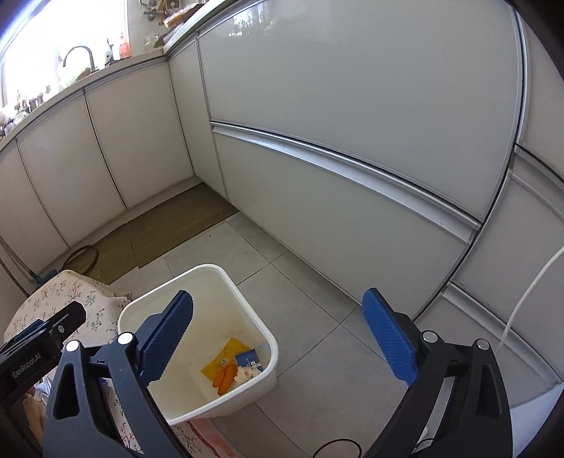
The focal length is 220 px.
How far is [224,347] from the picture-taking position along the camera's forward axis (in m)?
0.488

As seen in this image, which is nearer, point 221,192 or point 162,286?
point 162,286

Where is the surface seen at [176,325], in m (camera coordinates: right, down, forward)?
(-0.046, 0.042, 0.084)

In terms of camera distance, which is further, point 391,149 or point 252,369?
point 252,369

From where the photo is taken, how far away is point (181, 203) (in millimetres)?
1036

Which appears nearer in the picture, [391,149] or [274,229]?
[391,149]

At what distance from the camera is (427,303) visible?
30.3 centimetres

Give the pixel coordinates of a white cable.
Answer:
[529, 289]

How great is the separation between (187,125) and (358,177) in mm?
835

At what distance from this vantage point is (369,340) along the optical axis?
48.9cm

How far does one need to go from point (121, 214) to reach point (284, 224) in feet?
2.915

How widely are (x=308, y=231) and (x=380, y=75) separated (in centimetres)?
37.3

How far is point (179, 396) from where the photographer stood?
0.983ft

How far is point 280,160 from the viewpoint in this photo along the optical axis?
0.451 meters

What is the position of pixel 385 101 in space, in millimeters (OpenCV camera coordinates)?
(138, -168, 216)

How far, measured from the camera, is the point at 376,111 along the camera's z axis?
234mm

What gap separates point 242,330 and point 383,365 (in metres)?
0.375

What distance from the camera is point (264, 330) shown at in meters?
0.274
